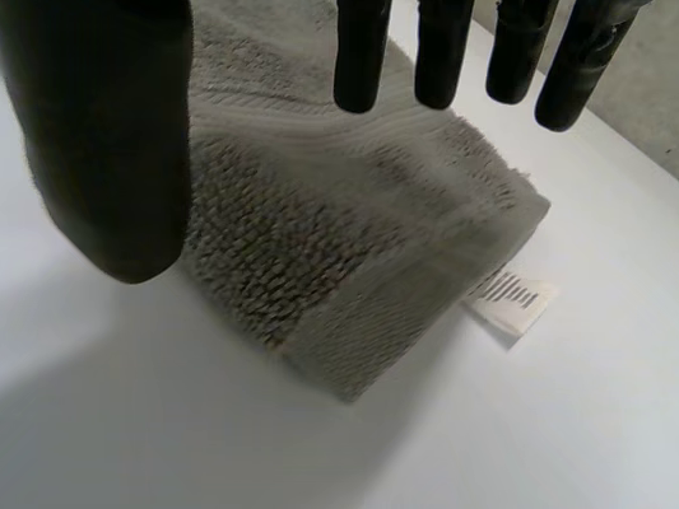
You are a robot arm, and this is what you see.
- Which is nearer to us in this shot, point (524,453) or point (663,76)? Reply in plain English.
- Comparing how far point (524,453) and point (663,76) are from the camera, the nearer is point (524,453).
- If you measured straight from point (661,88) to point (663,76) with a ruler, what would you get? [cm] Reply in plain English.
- A straight line from point (661,88) to point (663,76) would be 1.2 centimetres long.
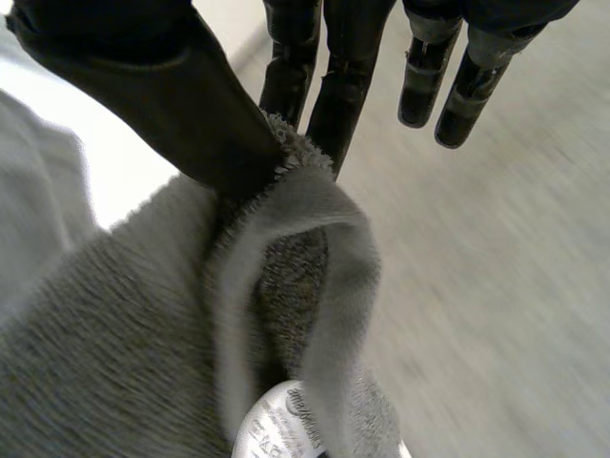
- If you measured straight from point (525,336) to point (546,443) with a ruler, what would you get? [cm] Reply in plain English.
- A straight line from point (525,336) to point (546,443) would be 13.0 centimetres long.
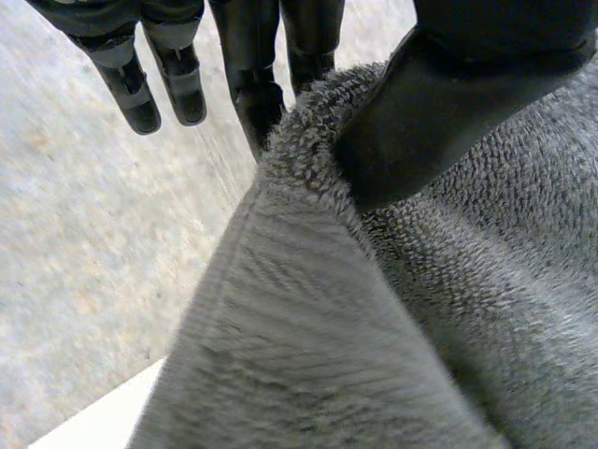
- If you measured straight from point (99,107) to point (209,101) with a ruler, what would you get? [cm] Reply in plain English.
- A straight line from point (99,107) to point (209,101) would be 18.9 centimetres long.
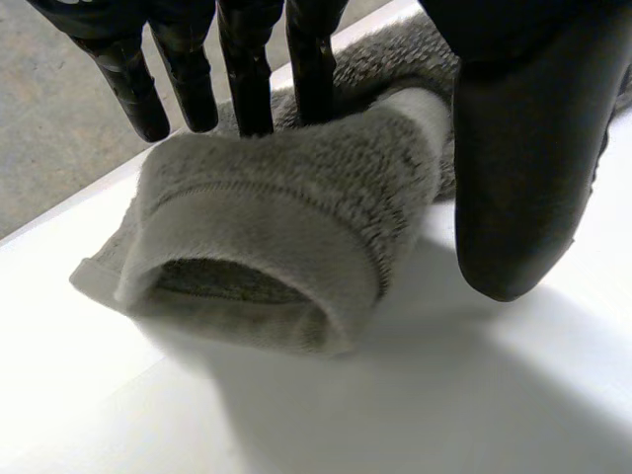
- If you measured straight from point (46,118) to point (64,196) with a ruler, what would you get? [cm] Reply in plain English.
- A straight line from point (46,118) to point (64,196) would be 11.4 centimetres long.
